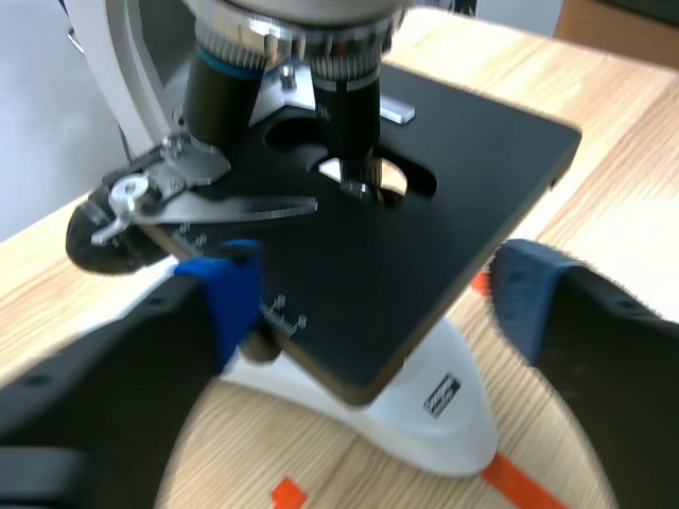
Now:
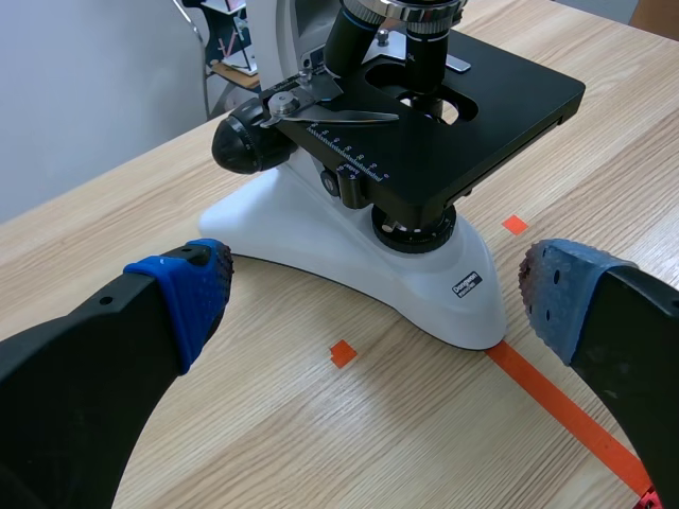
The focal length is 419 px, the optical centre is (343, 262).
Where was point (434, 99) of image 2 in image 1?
[368, 163]
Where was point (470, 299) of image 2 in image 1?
[449, 415]
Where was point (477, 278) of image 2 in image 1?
[454, 384]
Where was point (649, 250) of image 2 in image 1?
[643, 300]
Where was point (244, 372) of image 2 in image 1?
out of view
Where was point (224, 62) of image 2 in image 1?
hidden
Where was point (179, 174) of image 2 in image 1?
[66, 256]
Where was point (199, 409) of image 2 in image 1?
out of view
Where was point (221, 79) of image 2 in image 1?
hidden
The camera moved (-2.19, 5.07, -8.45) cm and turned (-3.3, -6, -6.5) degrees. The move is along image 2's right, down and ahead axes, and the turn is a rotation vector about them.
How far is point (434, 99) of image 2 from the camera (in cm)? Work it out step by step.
Match in image 1: (368, 163)
Lens distortion: small
Without the rotation = (368, 163) rotated by (3.3, 6, 6.5) degrees = (426, 142)
Shift in y = 142 - 99 = 43 px
Pixels from centre = 142 - 262 = -120 px
Depth = (focal length × move down - pixels from centre × move ahead) / shift = (419 × 5.07 - (-120) × (-8.45)) / 43 = (2124.33 - 1014) / 43 = 1110.33 / 43 = 25.8 cm
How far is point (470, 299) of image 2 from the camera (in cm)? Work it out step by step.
Match in image 1: (449, 415)
Lens distortion: small
Without the rotation = (449, 415) rotated by (3.3, 6, 6.5) degrees = (477, 406)
Shift in y = 406 - 299 = 107 px
Pixels from centre = 406 - 262 = 144 px
Depth = (focal length × move down - pixels from centre × move ahead) / shift = (419 × 5.07 - 144 × (-8.45)) / 107 = (2124.33 - (-1216.8)) / 107 = 3341.13 / 107 = 31.2 cm
